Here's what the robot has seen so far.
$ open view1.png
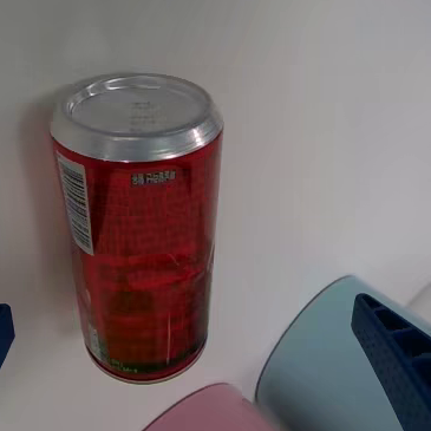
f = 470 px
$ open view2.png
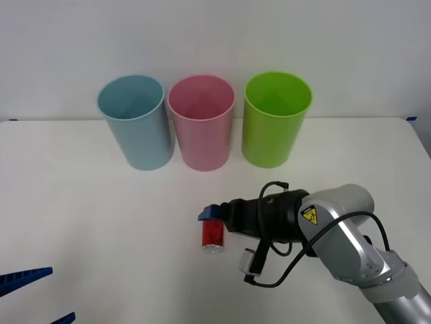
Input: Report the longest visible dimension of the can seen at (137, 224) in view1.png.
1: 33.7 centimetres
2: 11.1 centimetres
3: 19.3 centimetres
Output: 2
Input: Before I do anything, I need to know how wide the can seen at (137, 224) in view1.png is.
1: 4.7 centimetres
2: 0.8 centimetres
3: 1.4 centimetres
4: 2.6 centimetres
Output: 1
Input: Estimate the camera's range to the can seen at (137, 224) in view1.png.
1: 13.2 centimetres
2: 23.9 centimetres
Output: 1
